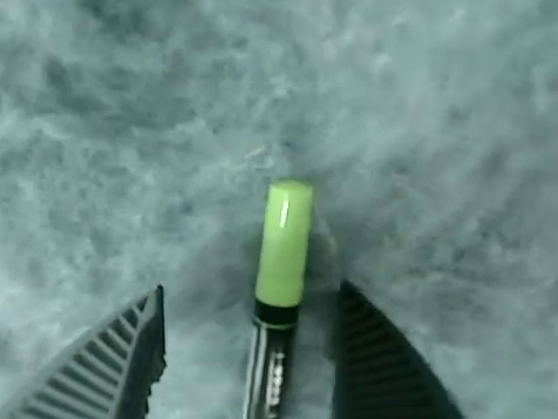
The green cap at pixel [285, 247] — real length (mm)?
~29 mm
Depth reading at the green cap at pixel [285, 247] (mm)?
~117 mm
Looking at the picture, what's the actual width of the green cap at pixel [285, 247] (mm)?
~10 mm
